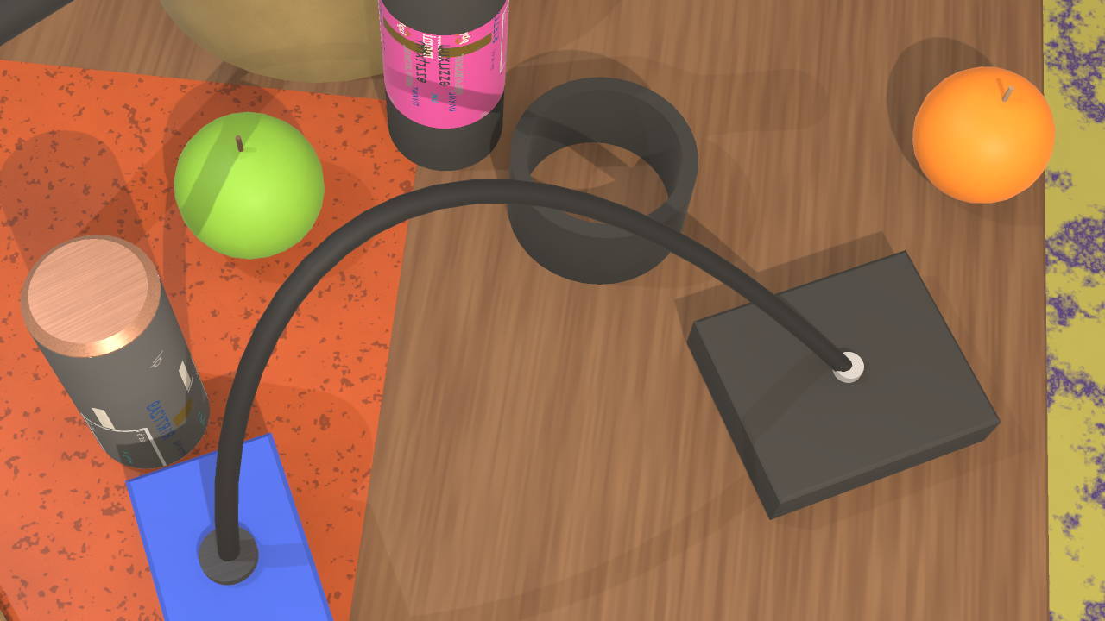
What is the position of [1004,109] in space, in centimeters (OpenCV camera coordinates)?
(22.0, -9.8, 70.7)

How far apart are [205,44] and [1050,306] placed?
123.6 centimetres

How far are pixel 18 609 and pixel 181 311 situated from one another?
157 millimetres

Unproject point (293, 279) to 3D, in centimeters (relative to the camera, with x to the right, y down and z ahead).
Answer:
(-8.7, -1.1, 48.6)

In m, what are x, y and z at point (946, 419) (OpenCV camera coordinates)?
(0.183, 0.051, 0.671)

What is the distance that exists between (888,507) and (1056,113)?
1304 mm

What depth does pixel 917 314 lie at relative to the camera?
2.278 ft

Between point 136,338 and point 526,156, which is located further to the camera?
point 526,156

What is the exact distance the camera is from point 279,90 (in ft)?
2.500

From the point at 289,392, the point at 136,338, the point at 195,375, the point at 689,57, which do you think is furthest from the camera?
the point at 689,57

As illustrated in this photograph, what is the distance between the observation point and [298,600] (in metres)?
0.577

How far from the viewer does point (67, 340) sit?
1.798ft

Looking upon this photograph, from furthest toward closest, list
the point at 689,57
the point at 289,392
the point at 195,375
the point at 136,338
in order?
the point at 689,57, the point at 289,392, the point at 195,375, the point at 136,338

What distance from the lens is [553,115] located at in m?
0.721

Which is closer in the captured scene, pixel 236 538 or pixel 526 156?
pixel 236 538

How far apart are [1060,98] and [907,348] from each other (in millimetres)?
1295

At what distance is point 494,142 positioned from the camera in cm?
74.9

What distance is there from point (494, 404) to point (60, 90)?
28.5cm

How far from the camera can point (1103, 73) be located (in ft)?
6.150

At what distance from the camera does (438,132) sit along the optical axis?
71.4 cm

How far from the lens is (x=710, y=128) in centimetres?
76.8

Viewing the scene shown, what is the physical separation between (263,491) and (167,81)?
268 mm

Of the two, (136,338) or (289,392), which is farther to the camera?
(289,392)
